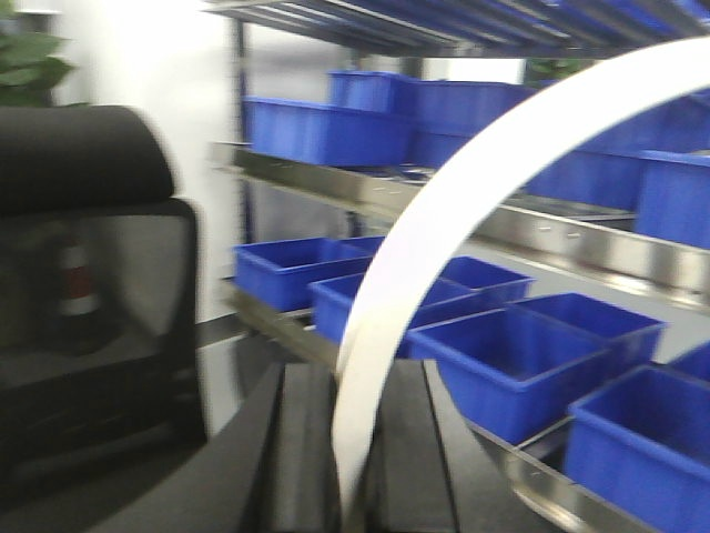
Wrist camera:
[INFO] depth reading for the white PVC pipe at (465, 189): 9.6 centimetres.
[INFO] depth separation the point at (487, 348) to the point at (285, 238): 116.6 centimetres.
[INFO] the point at (489, 156) depth estimate: 9.6 centimetres.
[INFO] further back: the point at (524, 134) or the point at (284, 238): The point at (284, 238).
